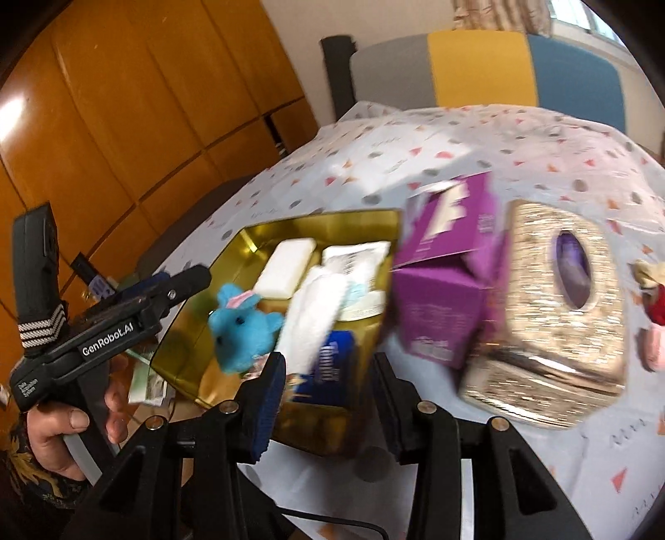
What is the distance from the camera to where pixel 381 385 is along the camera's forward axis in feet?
0.30

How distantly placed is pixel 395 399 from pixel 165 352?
12.75 inches

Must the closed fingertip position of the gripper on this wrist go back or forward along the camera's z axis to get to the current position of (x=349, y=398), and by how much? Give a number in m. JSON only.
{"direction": "forward", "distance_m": 0.070}

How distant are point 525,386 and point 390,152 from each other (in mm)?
525

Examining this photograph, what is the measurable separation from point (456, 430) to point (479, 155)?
0.58 meters

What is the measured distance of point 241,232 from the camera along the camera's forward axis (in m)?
0.41

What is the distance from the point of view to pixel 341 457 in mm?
185

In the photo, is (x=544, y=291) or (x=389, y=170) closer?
(x=544, y=291)

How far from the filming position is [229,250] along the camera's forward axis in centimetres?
39.9

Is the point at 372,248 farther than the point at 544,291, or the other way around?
the point at 372,248

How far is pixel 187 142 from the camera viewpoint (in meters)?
0.86

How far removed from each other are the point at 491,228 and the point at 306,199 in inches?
16.65

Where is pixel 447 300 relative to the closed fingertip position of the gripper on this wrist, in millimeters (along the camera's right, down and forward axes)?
(73, -31, 14)

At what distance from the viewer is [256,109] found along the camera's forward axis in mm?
1052

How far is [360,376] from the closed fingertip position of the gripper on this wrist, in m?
0.10

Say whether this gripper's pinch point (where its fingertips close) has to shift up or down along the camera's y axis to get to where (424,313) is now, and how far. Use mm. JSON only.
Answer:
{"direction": "up", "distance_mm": 20}

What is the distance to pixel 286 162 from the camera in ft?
2.60

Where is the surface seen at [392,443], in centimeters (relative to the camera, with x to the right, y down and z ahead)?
(2.1, 4.9, 7.0)

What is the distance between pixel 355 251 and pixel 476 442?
0.28 metres

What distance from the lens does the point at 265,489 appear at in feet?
0.60

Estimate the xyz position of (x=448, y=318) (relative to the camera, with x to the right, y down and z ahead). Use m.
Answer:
(0.082, 0.019, 0.157)

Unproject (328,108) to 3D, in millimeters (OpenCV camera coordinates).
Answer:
(12, -1099, 1260)

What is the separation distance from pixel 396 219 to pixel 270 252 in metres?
0.22

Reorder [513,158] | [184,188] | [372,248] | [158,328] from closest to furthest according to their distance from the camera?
[158,328] → [372,248] → [513,158] → [184,188]

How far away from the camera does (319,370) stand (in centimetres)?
21.2

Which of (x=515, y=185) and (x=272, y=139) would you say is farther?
(x=272, y=139)

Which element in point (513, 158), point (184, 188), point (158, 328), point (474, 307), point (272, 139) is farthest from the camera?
point (272, 139)
